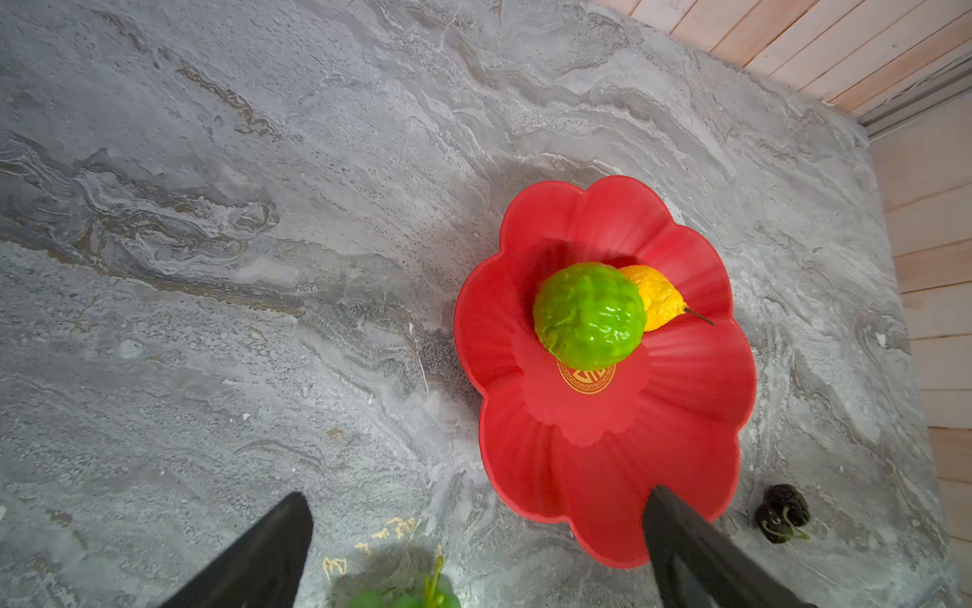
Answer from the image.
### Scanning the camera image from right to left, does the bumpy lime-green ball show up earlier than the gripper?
yes

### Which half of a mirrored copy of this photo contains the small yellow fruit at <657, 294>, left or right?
left

